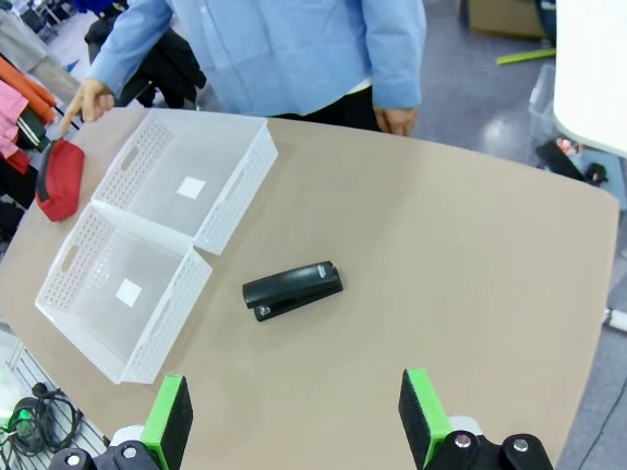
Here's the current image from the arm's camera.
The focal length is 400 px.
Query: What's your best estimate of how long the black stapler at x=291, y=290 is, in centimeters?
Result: 11.5
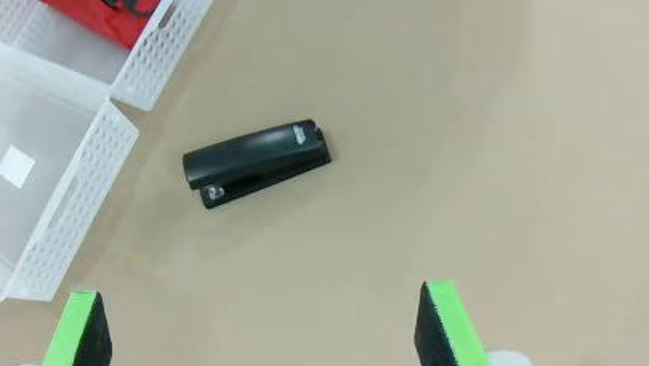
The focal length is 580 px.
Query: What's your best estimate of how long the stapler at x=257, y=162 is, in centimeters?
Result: 11.5
